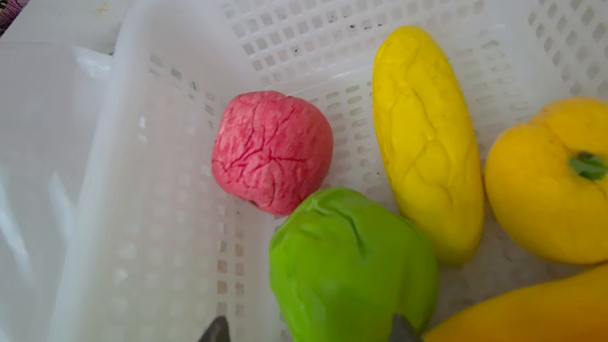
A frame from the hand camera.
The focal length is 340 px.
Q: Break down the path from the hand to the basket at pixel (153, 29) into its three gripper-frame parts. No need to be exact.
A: 9 cm left, 5 cm up, 15 cm forward
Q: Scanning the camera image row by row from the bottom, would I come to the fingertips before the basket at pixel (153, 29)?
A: yes
